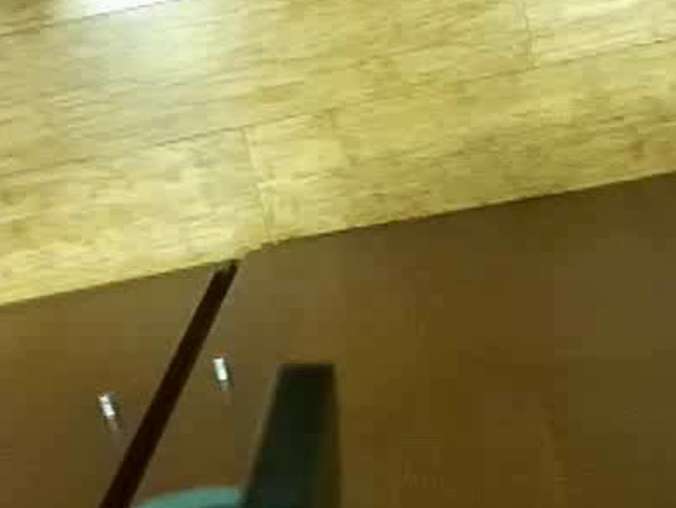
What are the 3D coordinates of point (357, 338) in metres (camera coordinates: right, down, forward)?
(0.016, 0.067, 1.007)

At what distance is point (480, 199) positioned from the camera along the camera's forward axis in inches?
51.96

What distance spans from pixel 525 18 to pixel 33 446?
0.63 meters

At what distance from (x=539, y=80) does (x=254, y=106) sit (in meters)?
0.29

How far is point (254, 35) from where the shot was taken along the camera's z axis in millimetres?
1283

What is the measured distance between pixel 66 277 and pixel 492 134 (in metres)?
0.47

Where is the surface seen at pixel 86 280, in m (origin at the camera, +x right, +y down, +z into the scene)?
(-0.264, 0.029, 1.372)

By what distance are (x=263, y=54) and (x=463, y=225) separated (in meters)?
0.26

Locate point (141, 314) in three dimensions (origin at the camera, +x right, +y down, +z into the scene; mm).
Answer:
(-184, 57, 1222)

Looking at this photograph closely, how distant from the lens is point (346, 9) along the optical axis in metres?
1.27

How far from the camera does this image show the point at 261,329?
1.09 m

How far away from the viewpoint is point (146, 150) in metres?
1.33

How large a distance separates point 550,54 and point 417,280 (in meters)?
0.30

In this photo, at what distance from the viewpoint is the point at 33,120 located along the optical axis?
132.4 cm

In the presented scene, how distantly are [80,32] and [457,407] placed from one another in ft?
2.14

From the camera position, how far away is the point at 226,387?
965 mm

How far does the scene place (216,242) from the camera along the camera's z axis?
135.0cm

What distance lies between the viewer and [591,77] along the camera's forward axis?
1275mm
